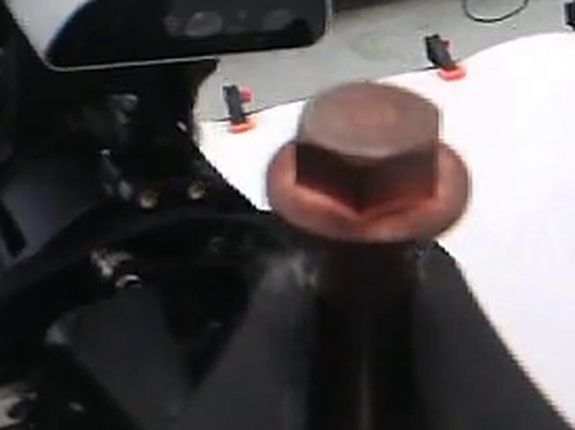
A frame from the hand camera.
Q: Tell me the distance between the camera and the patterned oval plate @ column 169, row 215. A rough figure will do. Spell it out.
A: can't see any patterned oval plate
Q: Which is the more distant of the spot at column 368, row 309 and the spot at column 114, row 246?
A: the spot at column 114, row 246
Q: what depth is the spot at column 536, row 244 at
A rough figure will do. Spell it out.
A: twenty-three inches
